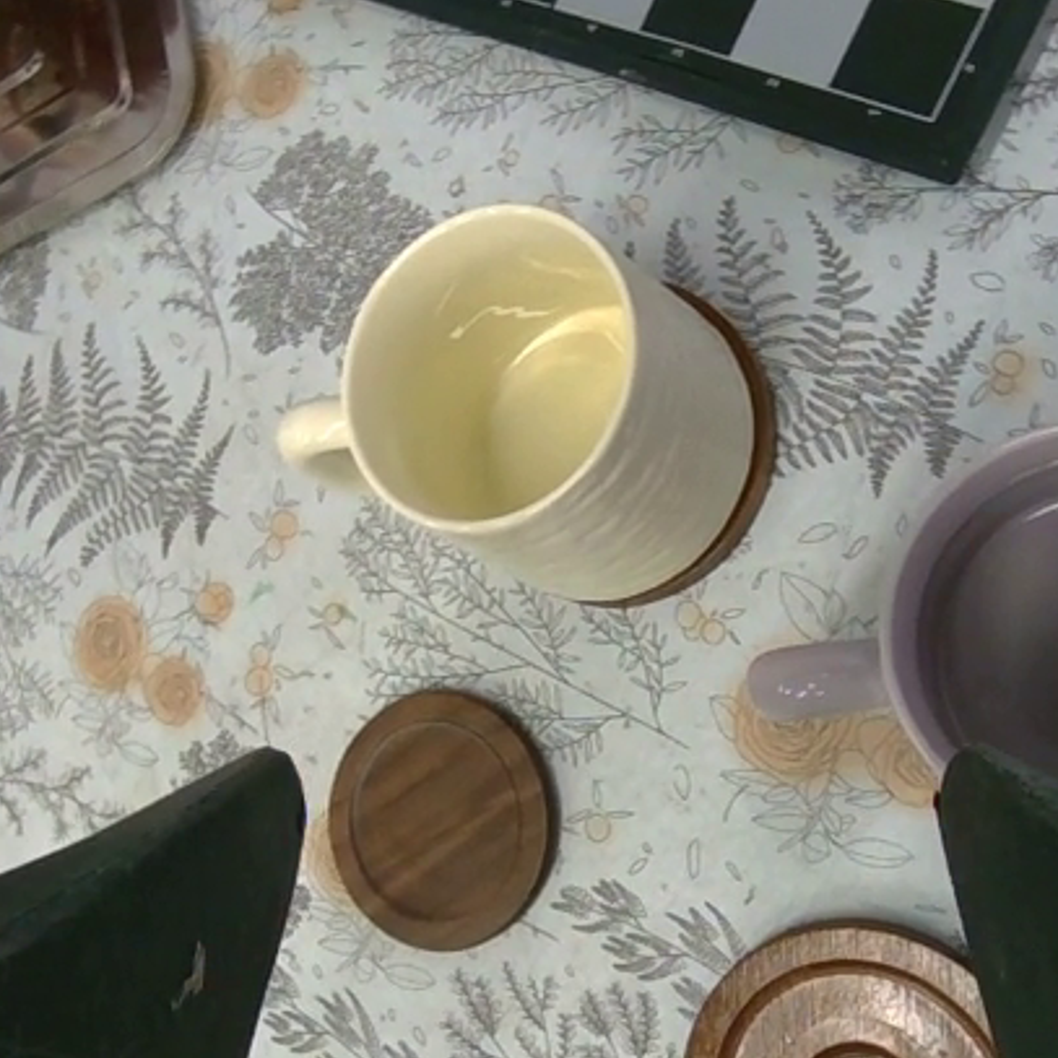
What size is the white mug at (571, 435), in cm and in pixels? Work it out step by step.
Real span ≈ 12.3 cm
Opposite edges: (366, 299), (719, 534)
Span in pixels = √((719 - 366)² + (534 - 299)²) = 424 px
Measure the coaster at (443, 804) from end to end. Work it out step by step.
Real span ≈ 8.9 cm
Opposite edges: (440, 692), (440, 950)
Span in pixels = 950 - 692 = 258 px
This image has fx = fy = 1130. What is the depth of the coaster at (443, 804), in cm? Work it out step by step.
Distance = focal length × real span / span in pixels = 1130 × 8.9 / 258 = 39.0 cm
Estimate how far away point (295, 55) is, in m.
0.45
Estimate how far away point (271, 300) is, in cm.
44.8
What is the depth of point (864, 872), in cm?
34.3
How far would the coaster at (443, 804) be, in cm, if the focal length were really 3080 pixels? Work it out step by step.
Distance = focal length × real span / span in pixels = 3080 × 8.9 / 258 = 106.2 cm
